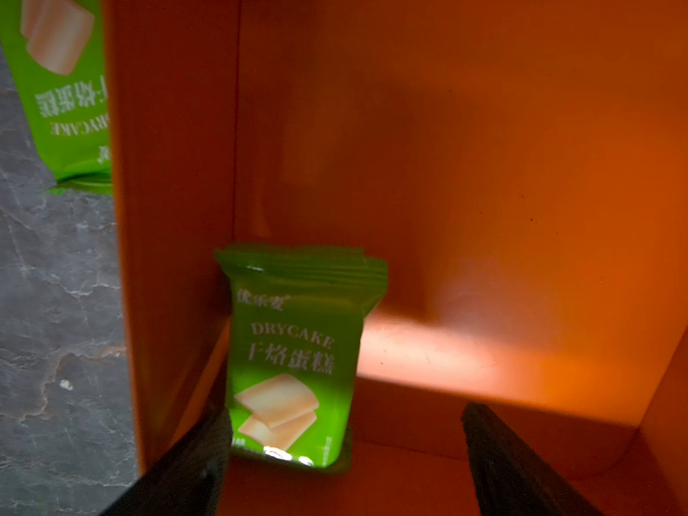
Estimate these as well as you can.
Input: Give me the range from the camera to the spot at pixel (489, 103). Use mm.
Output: 99
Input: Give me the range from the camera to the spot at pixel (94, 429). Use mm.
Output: 159
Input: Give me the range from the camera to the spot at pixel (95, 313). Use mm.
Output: 140
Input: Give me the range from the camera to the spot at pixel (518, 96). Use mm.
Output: 98
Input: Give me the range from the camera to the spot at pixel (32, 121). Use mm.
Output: 106
